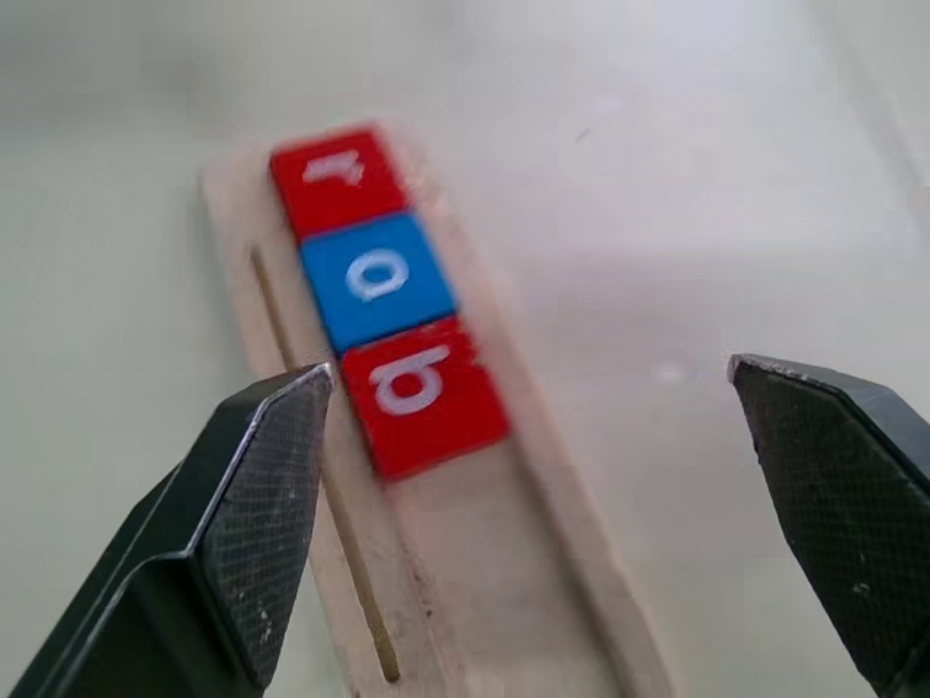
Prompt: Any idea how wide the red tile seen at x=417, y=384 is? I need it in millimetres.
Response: 30 mm

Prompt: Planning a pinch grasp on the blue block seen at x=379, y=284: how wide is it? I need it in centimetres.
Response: 3.0 cm

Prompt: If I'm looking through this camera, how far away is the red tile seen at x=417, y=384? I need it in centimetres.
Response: 12.8 cm

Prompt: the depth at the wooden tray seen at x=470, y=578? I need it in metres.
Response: 0.121 m

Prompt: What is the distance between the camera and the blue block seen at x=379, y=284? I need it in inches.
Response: 5.4 in

